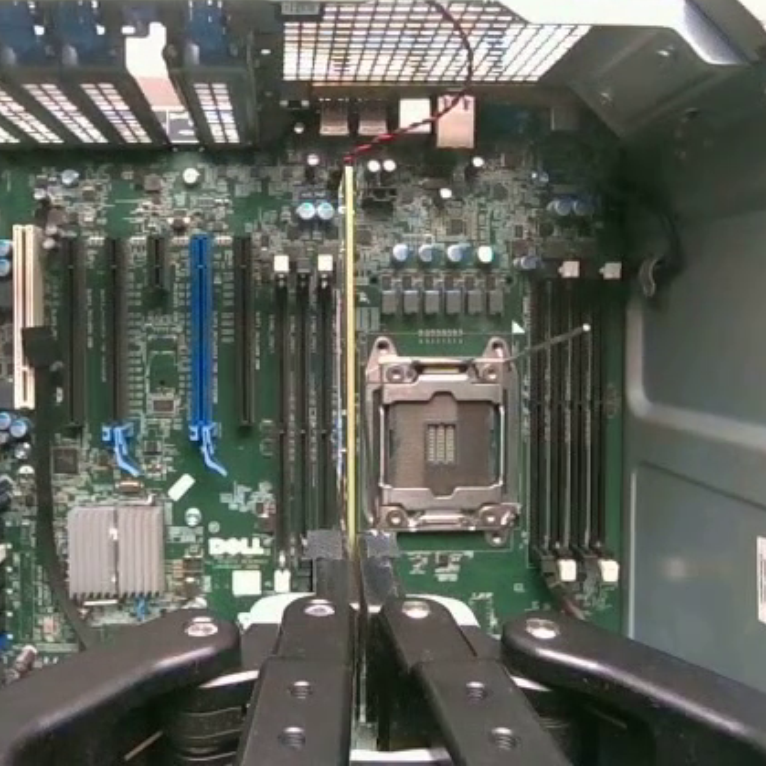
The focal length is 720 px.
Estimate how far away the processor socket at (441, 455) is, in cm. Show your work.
True size ≈ 8.4 cm
Opposite edges: (441, 357), (441, 531)
Size in pixels = 531 - 357 = 174 px
Distance from the camera = focal length × true size / size in pixels = 720 × 8.4 / 174 = 34.8 cm
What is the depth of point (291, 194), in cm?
34.9
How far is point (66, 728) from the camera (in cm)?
7.9
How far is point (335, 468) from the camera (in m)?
0.348
